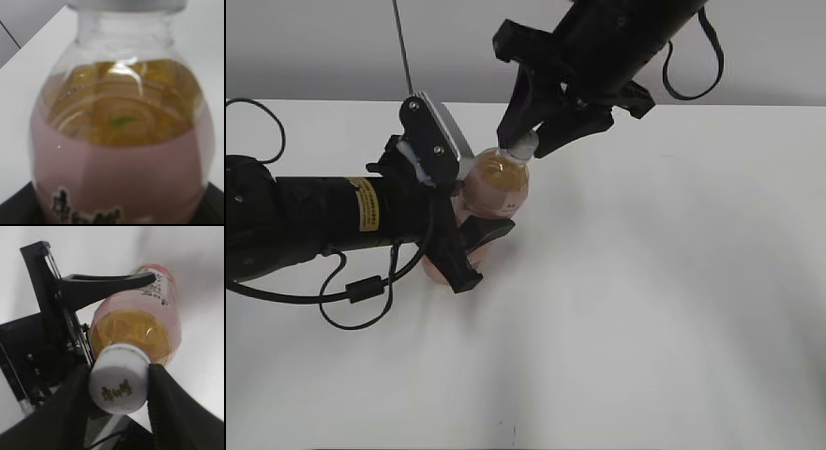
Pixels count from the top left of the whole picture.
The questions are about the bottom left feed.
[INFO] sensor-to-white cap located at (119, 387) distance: 11.5 centimeters
